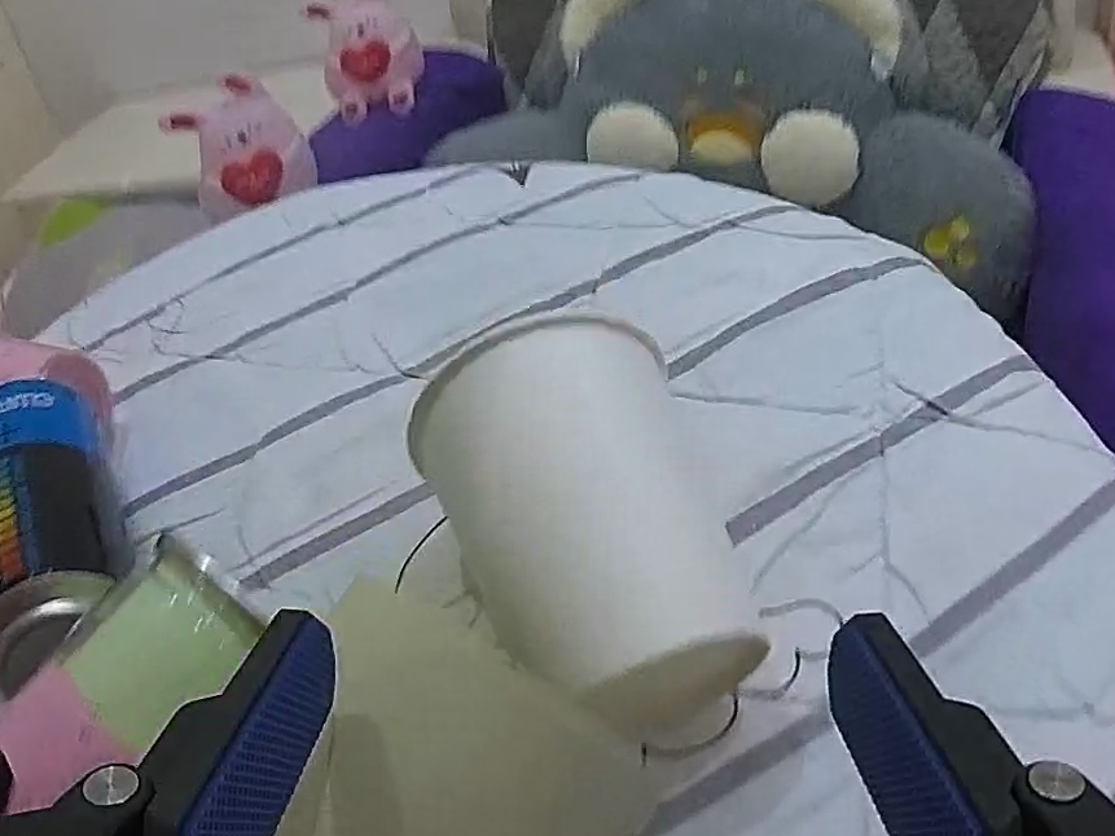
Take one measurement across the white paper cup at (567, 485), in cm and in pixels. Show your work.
Actual span ≈ 11.4 cm
Opposite edges: (504, 324), (673, 755)
Span in pixels = √((673 - 504)² + (755 - 324)²) = 463 px
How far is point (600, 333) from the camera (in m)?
0.197
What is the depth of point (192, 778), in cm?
7.2
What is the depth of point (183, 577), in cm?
16.8
